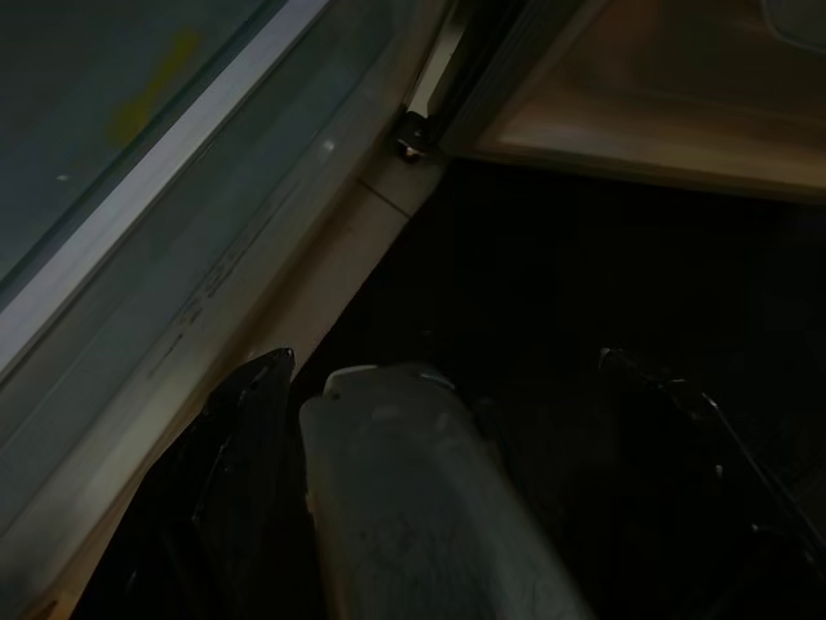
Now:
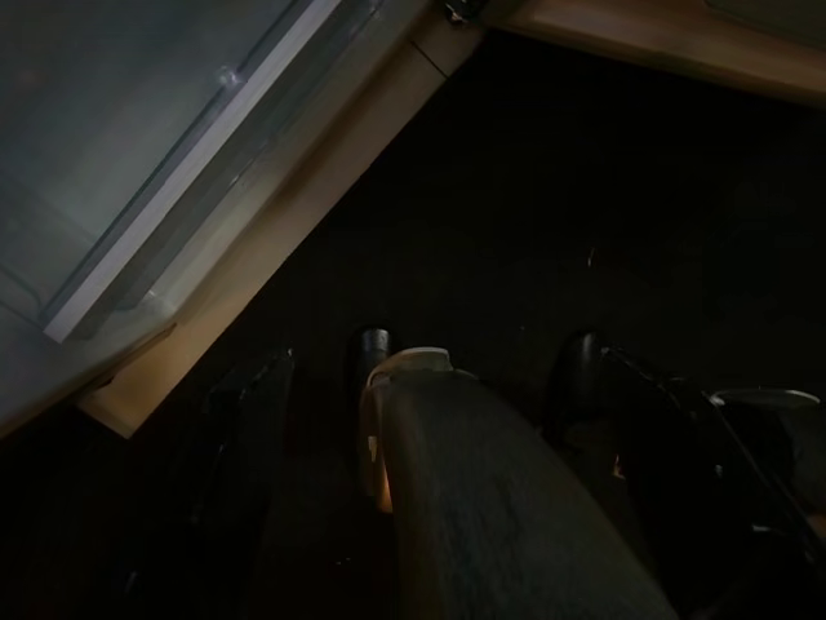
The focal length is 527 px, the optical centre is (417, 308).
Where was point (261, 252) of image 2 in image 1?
hidden
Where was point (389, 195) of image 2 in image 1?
[361, 362]
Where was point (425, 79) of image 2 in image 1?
[384, 222]
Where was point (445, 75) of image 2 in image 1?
[408, 215]
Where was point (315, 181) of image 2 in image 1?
hidden
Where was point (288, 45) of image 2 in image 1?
[172, 125]
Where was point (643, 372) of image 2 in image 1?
on the gripper
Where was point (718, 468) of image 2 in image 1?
on the gripper
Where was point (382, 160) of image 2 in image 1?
[348, 321]
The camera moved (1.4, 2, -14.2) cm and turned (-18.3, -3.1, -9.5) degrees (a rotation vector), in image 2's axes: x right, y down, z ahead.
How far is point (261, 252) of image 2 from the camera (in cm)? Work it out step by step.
Same point in image 1: hidden, so can't triangulate
Depth by eye ≈ 62.5 cm
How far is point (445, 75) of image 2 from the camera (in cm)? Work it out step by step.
Same point in image 1: (408, 215)
Lens distortion: small
Without the rotation = (408, 215) rotated by (18.3, 3.1, 9.5) degrees = (470, 27)
Shift in y = 27 - 75 = -48 px
Pixels from centre = 27 - 308 = -281 px
Depth = (focal length × move down - pixels from centre × move ahead) / shift = (527 × 2 - (-281) × (-14.2)) / (-48) = (1054 - 3990.2) / (-48) = -2936.2 / (-48) = 61.2 cm
